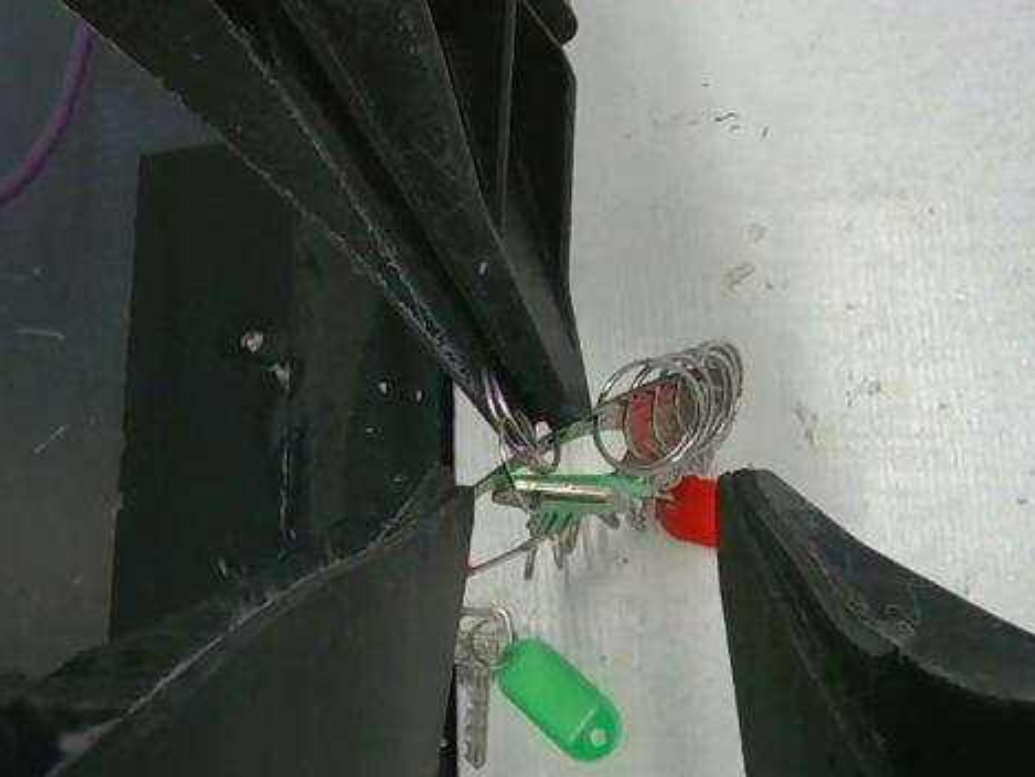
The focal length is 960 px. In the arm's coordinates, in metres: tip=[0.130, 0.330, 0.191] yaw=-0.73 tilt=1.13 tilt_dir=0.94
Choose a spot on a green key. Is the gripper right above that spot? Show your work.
Green key: at (546, 685)
Going straight down, the gripper lands at: (698, 555)
Offset right in the image: about -0.053 m
Offset up in the image: about -0.043 m
Image right, in the arm's axes = (cos(yaw), sin(yaw)) = (cos(-0.73), sin(-0.73)) = (0.745, -0.667)
Image up, in the arm's axes = (-sin(yaw), cos(yaw)) = (0.667, 0.745)
Move = offset right * image right + offset up * image up = -0.053 * (0.745, -0.667) + (-0.043) * (0.667, 0.745) = (-0.068, 0.003) m
New position = tip + move = (0.130, 0.330) + (-0.068, 0.003) = (0.062, 0.333) m
Distance to move = sqrt((-0.068)^2 + 0.003^2) = 0.068 m
Lined up (within 0.02 m)? 0.068 >= 0.02, so no
